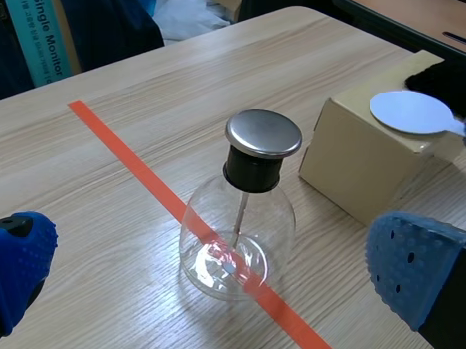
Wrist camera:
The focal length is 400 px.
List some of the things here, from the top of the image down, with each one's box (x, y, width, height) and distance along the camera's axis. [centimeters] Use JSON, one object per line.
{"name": "beige cardboard box", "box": [300, 52, 164, 173], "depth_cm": 37.2}
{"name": "white round paddle", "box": [370, 91, 96, 46], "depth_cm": 35.5}
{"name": "clear glass bottle", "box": [180, 110, 122, 190], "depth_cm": 29.4}

